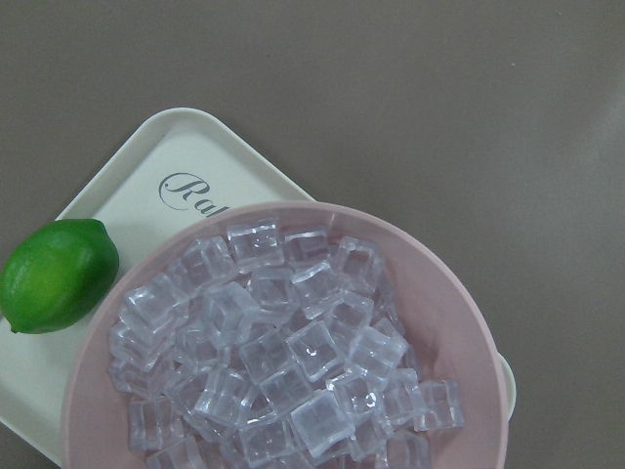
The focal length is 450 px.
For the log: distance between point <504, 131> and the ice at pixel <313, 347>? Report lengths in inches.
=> 8.3 in.
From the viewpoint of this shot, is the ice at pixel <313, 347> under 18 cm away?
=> No.
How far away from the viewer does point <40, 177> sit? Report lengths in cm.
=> 28.6 cm.
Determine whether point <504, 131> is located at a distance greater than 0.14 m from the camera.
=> Yes.
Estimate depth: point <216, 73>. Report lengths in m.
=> 0.303 m.
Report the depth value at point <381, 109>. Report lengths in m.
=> 0.315 m.
